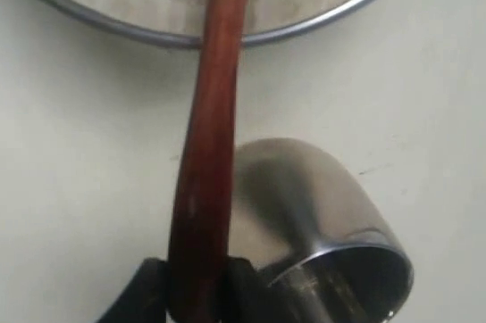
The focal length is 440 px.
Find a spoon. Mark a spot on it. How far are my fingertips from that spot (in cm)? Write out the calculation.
Where the fingertips would meet: at (196, 289), depth ≈ 12.0 cm
Spoon: at (209, 137), depth ≈ 10.0 cm
Ahead = object depth - fingertip depth = 10.0 - 12.0 = -2.0 cm
Right of the fingertips ≈ 0.3 cm
Down from the fingertips ≈ -4.0 cm
Straight-line distance = √(ahead² + right² + down²) = √((-2.0)² + 0.3² + (-4.0)²) = 4.5 cm
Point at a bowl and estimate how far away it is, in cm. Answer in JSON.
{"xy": [129, 23], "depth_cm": 9.9}
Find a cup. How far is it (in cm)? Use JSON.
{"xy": [307, 201], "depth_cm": 16.0}
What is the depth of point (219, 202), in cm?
10.3
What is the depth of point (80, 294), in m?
0.242
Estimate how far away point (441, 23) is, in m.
0.193
